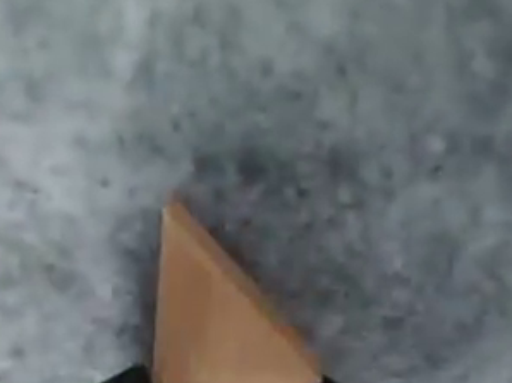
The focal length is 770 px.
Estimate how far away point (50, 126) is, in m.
0.104
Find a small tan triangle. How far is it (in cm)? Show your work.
Location: (231, 364)
Endpoints: (155, 342), (303, 344)
Span in the image = sqrt((303 - 155)^2 + (344 - 342)^2) = 148 px
Actual span ≈ 2.2 cm
Distance = focal length * actual span / span in the image = 770 * 2.2 / 148 = 11.4 cm
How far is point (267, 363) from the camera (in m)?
0.111
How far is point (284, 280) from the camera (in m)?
0.114
